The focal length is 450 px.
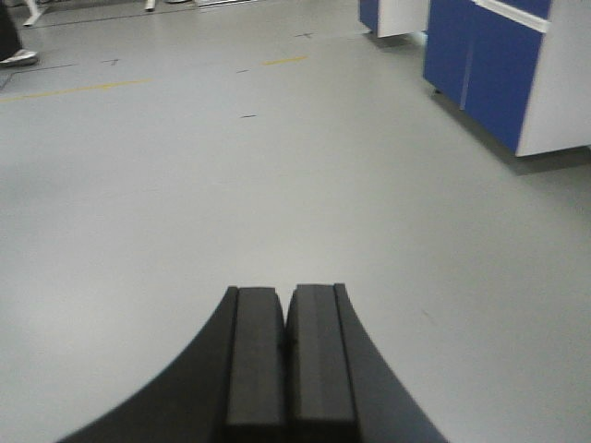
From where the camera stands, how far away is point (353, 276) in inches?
50.42

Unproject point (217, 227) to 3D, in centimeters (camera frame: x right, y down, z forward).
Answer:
(-22.4, 9.0, 150.6)

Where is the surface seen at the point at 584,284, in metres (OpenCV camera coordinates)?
(0.783, 0.222, 1.199)

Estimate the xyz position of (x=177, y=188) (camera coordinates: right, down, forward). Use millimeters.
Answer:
(-404, -44, 1715)

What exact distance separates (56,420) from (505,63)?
5.396 feet

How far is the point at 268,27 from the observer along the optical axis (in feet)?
10.976

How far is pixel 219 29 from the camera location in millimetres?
3390

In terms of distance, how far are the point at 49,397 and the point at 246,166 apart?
3.402 ft

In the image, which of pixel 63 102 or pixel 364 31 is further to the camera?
pixel 364 31

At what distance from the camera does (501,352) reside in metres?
1.052

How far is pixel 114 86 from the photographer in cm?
262.8

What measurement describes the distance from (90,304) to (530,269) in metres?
1.217

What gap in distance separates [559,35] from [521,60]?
13.6 cm

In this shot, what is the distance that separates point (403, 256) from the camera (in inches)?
52.44

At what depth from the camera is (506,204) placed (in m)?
1.494

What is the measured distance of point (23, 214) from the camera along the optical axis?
1.655 meters

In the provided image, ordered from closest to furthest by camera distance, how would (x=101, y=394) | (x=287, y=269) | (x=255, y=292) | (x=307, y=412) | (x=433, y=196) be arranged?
1. (x=307, y=412)
2. (x=255, y=292)
3. (x=101, y=394)
4. (x=287, y=269)
5. (x=433, y=196)

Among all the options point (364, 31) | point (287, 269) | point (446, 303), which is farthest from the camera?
point (364, 31)

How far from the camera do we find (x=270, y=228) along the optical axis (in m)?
1.485

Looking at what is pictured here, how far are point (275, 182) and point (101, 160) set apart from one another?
2.596ft

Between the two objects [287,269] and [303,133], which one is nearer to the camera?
[287,269]

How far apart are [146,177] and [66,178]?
13.21 inches

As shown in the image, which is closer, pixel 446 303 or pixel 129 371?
pixel 129 371
